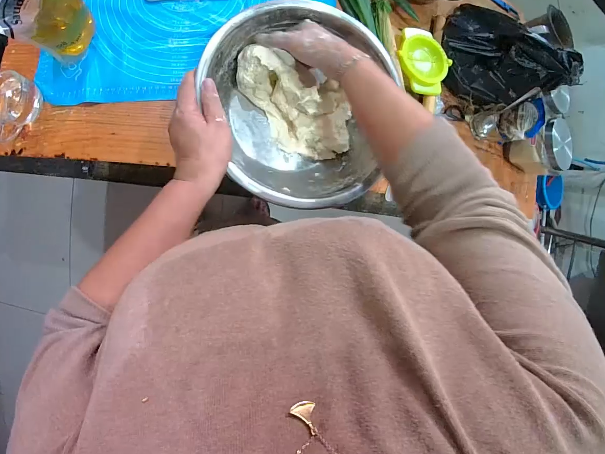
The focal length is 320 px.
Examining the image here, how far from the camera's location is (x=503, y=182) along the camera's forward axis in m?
0.629

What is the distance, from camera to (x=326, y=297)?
216mm

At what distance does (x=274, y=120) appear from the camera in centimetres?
45.5

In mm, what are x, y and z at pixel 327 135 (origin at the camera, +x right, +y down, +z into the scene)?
(38, -129, 447)

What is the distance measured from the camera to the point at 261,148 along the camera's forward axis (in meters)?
0.464

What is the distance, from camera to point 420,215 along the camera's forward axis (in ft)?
0.966

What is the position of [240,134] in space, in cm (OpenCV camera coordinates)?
(-8.8, -13.5, 45.2)

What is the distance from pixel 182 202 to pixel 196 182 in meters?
0.025

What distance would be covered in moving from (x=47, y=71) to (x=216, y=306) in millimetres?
462

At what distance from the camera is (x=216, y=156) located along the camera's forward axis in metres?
0.313

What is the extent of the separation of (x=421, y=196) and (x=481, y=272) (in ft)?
0.351

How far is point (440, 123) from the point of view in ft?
0.946

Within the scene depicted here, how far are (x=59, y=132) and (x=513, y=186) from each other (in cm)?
90.5

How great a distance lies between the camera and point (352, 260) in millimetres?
221

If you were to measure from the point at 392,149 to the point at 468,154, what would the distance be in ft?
0.253

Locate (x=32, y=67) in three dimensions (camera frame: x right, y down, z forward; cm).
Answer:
(-41.0, -25.2, 31.9)

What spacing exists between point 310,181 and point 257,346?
0.313 meters

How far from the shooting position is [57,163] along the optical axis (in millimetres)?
850
